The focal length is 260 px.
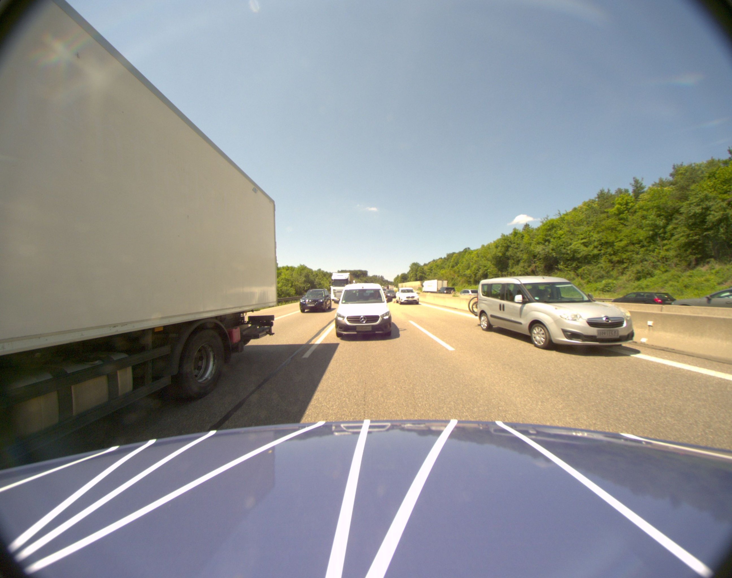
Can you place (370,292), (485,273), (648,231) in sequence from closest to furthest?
1. (370,292)
2. (648,231)
3. (485,273)

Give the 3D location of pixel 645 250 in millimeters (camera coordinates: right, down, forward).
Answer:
(35646, -5347, 33004)

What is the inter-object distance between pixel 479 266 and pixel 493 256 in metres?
8.54

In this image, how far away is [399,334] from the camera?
944 centimetres

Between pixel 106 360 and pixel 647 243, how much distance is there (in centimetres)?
5217

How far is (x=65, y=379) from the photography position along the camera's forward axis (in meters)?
2.30

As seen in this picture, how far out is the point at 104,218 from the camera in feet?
7.89

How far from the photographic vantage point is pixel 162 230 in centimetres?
308

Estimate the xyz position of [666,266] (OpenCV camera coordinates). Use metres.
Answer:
(35.20, -2.96, 30.23)

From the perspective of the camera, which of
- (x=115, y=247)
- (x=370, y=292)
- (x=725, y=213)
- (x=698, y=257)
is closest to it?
(x=115, y=247)

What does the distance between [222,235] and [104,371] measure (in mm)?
2479

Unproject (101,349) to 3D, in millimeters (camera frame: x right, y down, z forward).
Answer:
(-2445, 527, 2362)

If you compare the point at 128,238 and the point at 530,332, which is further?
the point at 530,332

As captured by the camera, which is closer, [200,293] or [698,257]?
[200,293]

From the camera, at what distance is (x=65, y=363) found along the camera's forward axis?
2.03 metres

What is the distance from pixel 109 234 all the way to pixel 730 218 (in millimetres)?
44711

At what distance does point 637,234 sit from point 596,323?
43236 millimetres

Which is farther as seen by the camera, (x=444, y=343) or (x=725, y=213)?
(x=725, y=213)

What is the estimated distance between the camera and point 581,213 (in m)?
53.7

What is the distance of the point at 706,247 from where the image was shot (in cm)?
2767

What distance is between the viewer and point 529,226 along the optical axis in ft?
228

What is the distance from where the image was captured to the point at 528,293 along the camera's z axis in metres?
8.73

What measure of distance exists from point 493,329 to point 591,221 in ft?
171
